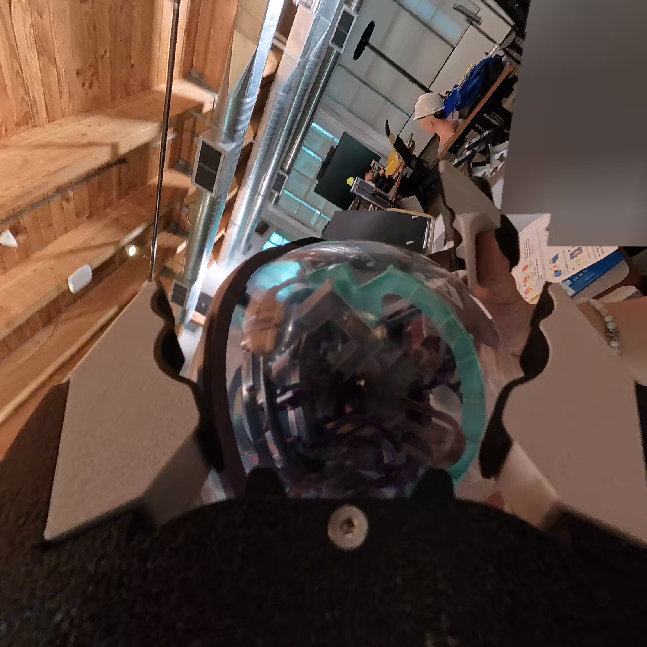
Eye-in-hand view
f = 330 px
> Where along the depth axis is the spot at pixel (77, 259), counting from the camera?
3.53 m or so.
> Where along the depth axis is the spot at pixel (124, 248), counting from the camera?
4.78 m or so.
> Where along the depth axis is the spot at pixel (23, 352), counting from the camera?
4.07 m or so.
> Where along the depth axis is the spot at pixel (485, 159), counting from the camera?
1.46 m or so.
